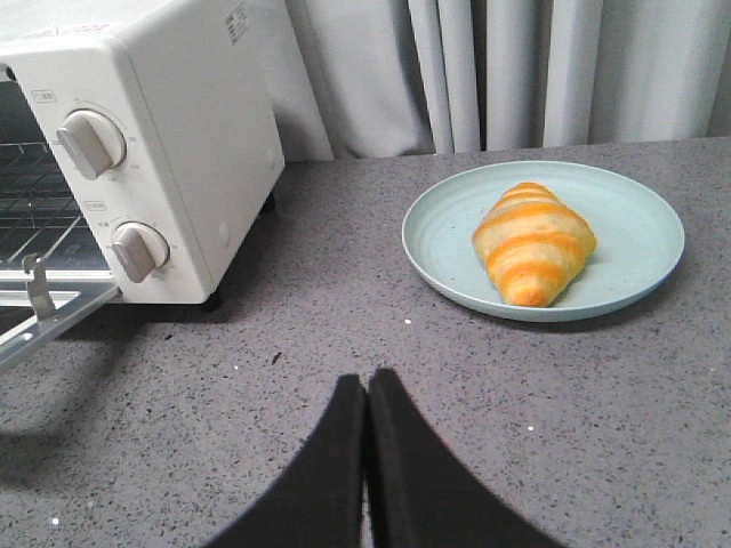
The width across the golden-brown striped bread works out to 0.078 meters.
